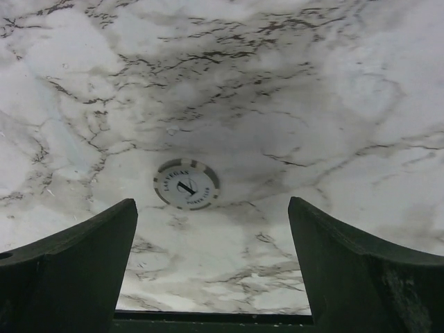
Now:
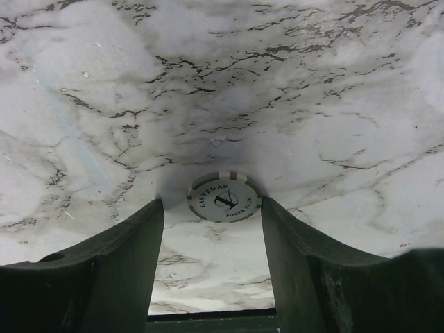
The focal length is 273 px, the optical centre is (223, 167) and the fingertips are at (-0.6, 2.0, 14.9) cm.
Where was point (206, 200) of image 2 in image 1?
[170, 184]
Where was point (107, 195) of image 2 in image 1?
[83, 175]
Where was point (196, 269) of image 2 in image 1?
[164, 260]
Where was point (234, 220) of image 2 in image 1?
[194, 209]
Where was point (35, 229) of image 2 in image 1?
[21, 204]
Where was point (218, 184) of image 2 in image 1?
[180, 170]
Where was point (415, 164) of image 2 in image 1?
[349, 165]
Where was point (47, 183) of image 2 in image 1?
[33, 160]
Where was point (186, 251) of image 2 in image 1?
[154, 239]
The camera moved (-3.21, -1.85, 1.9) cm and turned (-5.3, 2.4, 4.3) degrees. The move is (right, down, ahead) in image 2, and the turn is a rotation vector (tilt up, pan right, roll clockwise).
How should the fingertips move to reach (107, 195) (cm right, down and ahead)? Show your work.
In image 1: (83, 175)
Lens distortion: small
With the camera's turn undone = (83, 175) rotated by (5.3, -2.4, -4.3) degrees = (68, 161)
Shift in x = 68 - 107 = -39 px
Pixels from centre = 68 - 223 = -155 px
Depth = (focal length × move right - pixels from centre × move ahead) / shift = (273 × (-3.21) - (-155) × 1.9) / (-39) = (-876.33 - (-294.5)) / (-39) = -581.83 / (-39) = 14.9 cm
Right of the camera = (x - centre x) × depth / focal length = (107 - 223) × 14.9 / 273 = -6.3 cm
Down from the camera = (y - centre y) × depth / focal length = (195 - 167) × 14.9 / 273 = 1.5 cm
From the fingertips = (right, down, depth) - fingertips = (-6.3, 1.5, 14.9) - (-0.6, 2.0, 14.9) = (-5.7, -0.5, 0.0) cm
Is that point where the fingertips would close? no
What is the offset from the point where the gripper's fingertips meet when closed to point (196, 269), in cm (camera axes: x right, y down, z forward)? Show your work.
In image 1: (164, 260)
Lens distortion: small
With the camera's turn undone = (164, 260) rotated by (5.3, -2.4, -4.3) degrees = (160, 238)
Shift in x = 160 - 196 = -36 px
Pixels from centre = 160 - 223 = -63 px
Depth = (focal length × move right - pixels from centre × move ahead) / shift = (273 × (-3.21) - (-63) × 1.9) / (-36) = (-876.33 - (-119.7)) / (-36) = -756.63 / (-36) = 21.0 cm
Right of the camera = (x - centre x) × depth / focal length = (196 - 223) × 21.0 / 273 = -2.1 cm
Down from the camera = (y - centre y) × depth / focal length = (269 - 167) × 21.0 / 273 = 7.8 cm
From the fingertips = (right, down, depth) - fingertips = (-2.1, 7.8, 21.0) - (-0.6, 2.0, 14.9) = (-1.5, 5.8, 6.1) cm
Is that point where the fingertips would close? no
